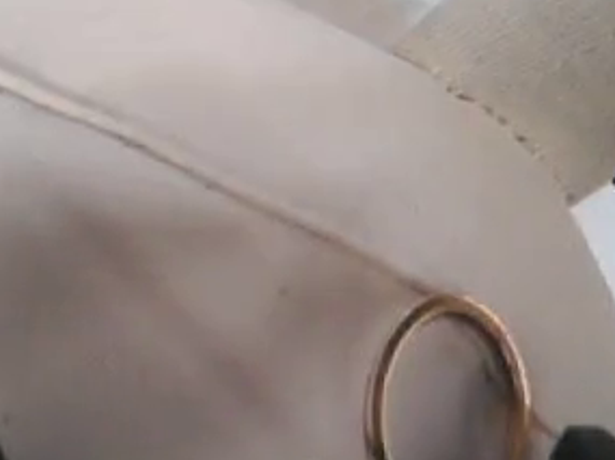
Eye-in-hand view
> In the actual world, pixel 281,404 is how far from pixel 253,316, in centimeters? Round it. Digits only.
1
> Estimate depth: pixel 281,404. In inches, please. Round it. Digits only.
5
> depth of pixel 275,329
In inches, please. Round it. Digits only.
5
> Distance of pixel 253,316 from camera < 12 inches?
Yes.
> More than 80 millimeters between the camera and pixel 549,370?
Yes.
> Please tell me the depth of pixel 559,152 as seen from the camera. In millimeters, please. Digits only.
153
